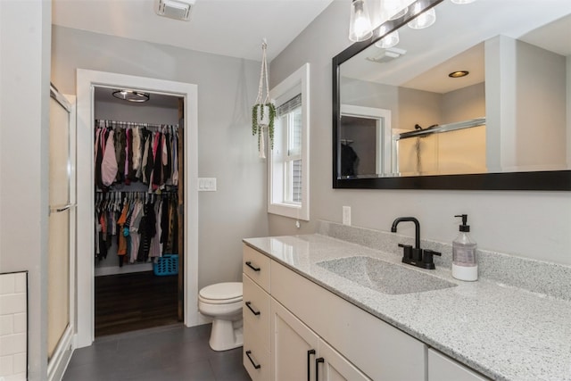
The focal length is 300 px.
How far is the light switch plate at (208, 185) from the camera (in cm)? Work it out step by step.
Edges: (197, 184), (216, 184)
Real span: about 17.0 cm
Span in pixels = 216 - 197 = 19 px
Distance = focal length * real span / span in pixels = 300 * 17.0 / 19 = 268.4 cm
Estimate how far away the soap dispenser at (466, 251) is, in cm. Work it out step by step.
Edges: (465, 214), (465, 281)
Real span: about 24.6 cm
Span in pixels = 281 - 214 = 67 px
Distance = focal length * real span / span in pixels = 300 * 24.6 / 67 = 110.1 cm
